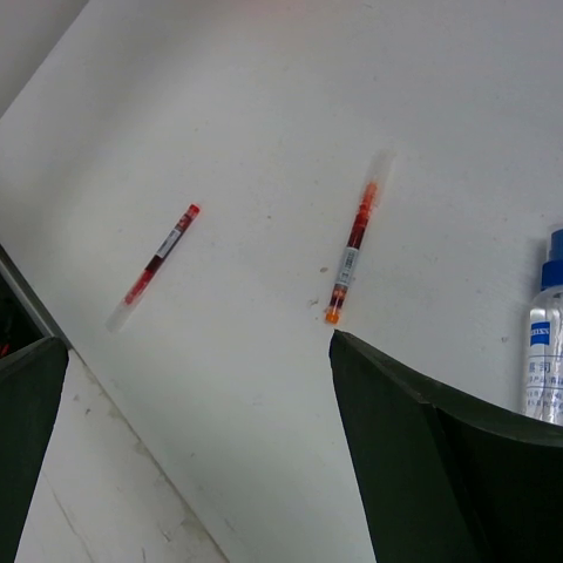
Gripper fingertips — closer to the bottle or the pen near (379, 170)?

The bottle

